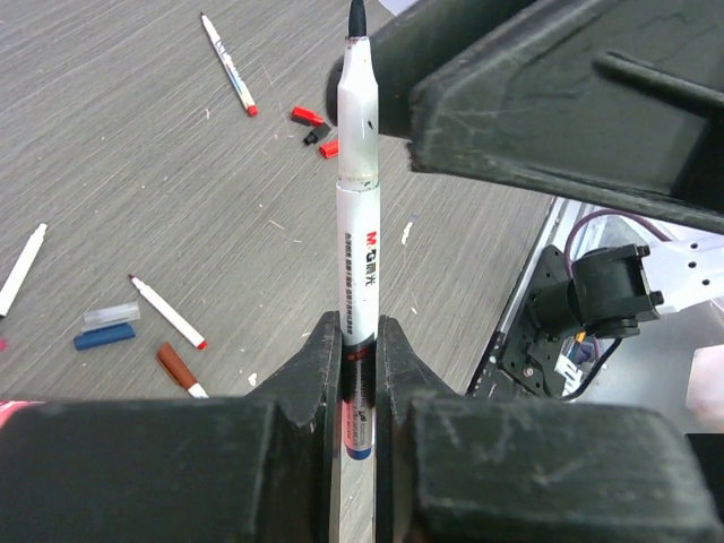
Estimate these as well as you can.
[request] From where this photo was taken, how far away is point (x=647, y=445)?
[reply] around 0.033 m
[request] What's the distance from my viewpoint to point (x=368, y=429)?
[reply] around 0.135 m
[request] Out of point (x=294, y=197) and point (x=119, y=325), which one is the farther away?
[reply] point (x=294, y=197)
[request] Tell me the distance from the camera to point (x=574, y=170).
[reply] around 0.087 m
[request] How far off is point (x=29, y=131) from whoever took this picture?
[reply] around 0.379 m
[request] Tell me the distance from the viewpoint to point (x=326, y=258).
[reply] around 0.458 m
